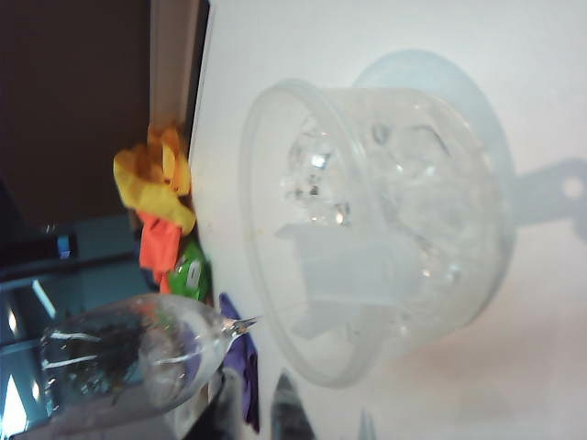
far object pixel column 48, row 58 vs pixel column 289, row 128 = pixel column 48, row 58
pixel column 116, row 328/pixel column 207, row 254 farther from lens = pixel column 207, row 254
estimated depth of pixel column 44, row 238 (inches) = 170.4
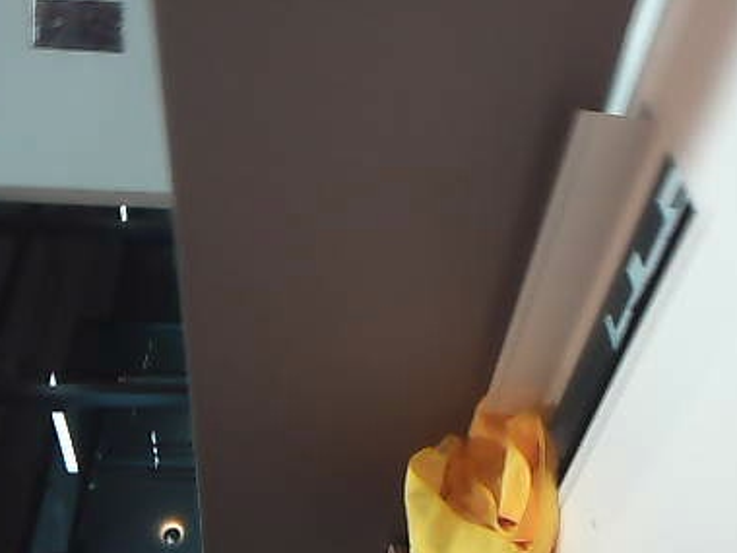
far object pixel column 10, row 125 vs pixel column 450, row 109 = pixel column 10, row 125
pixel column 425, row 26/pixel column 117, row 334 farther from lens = pixel column 117, row 334
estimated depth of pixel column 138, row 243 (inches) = 191.7
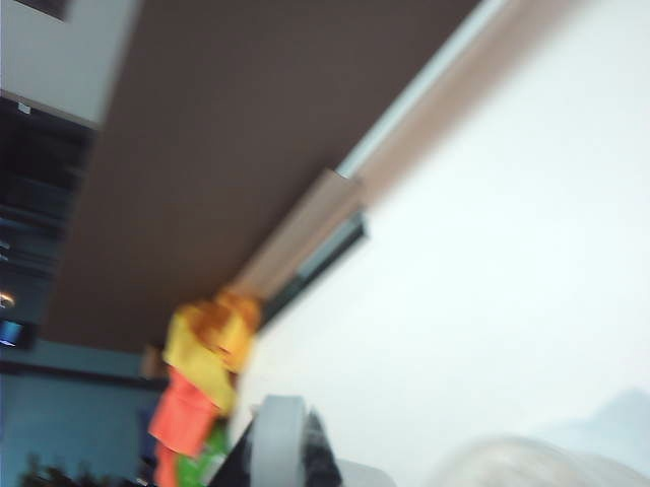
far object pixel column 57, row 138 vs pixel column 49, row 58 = pixel column 57, row 138
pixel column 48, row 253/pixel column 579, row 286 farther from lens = pixel column 48, row 253
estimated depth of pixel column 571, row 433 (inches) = 11.9
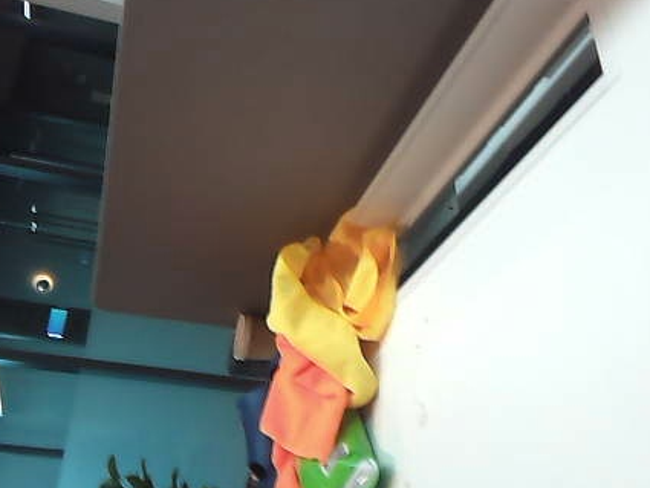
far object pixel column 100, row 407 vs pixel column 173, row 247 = pixel column 100, row 407
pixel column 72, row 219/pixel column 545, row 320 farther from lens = pixel column 72, row 219
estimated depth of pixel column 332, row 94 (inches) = 27.7
